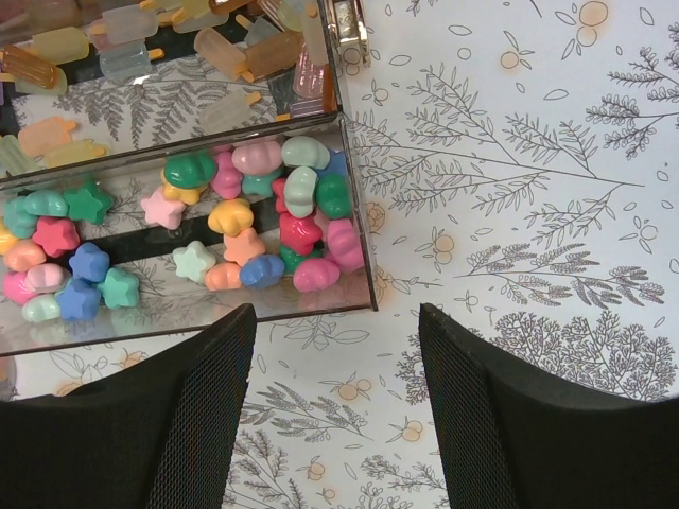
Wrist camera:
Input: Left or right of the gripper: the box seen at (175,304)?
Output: Left
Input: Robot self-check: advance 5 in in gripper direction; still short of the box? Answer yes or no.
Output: No
